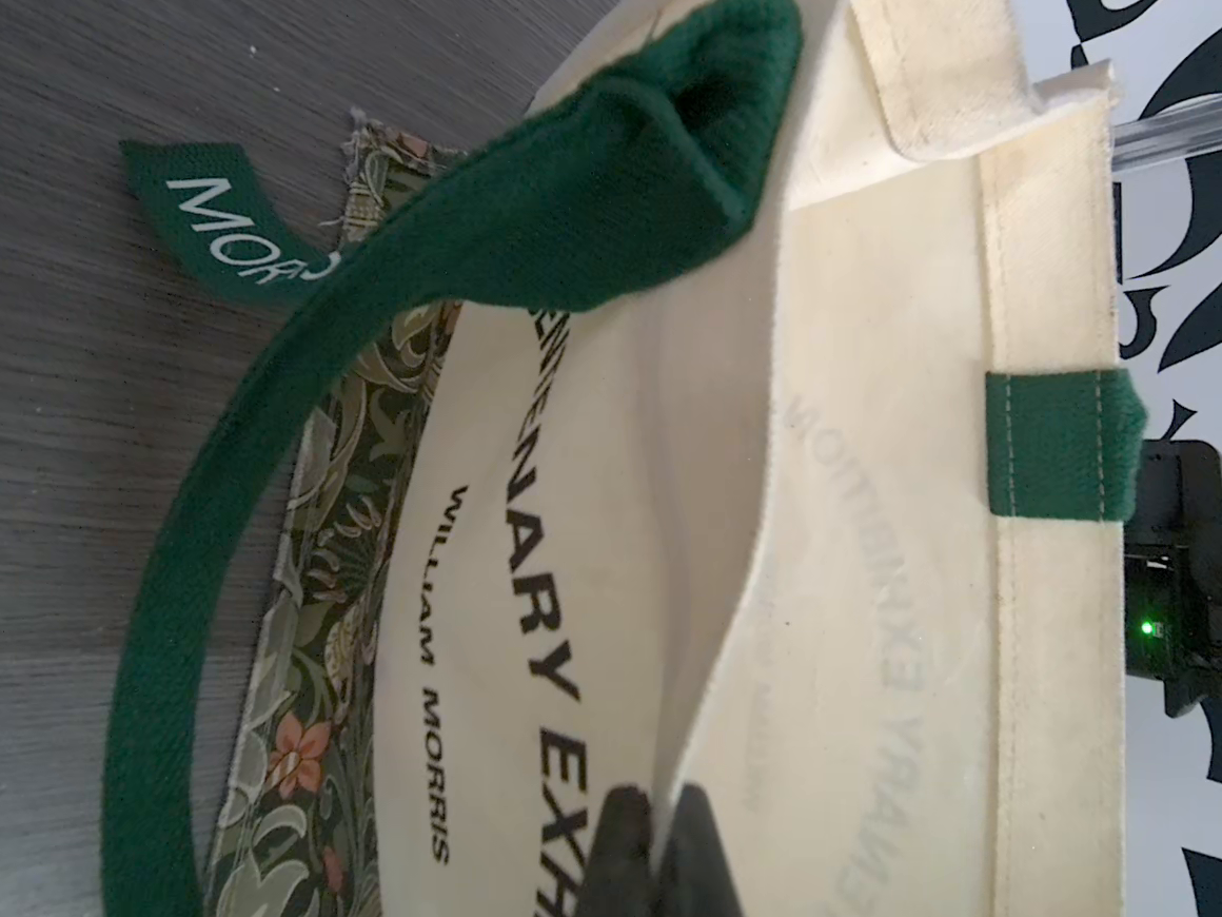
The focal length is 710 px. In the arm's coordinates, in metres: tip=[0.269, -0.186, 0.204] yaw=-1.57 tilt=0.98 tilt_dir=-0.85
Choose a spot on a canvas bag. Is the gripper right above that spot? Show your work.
Canvas bag: at (824, 547)
Going straight down, the gripper lands at: (550, 808)
Error right in the image ≈ 0.129 m
Error up in the image ≈ 0.032 m
Image right, in the arm's axes = (cos(yaw), sin(yaw)) = (cos(-1.57), sin(-1.57)) = (0.001, -1.000)
Image up, in the arm's axes = (-sin(yaw), cos(yaw)) = (1.000, 0.001)
Move = error right · image right + error up · image up = 0.129 · (0.001, -1.000) + 0.032 · (1.000, 0.001) = (0.032, -0.129) m
Target = tip + move = (0.269, -0.186) + (0.032, -0.129) = (0.301, -0.315) m
Distance to move = √(0.032² + (-0.129)²) = 0.133 m
Lined up (within 0.02 m)? 0.133 ≥ 0.02, so no
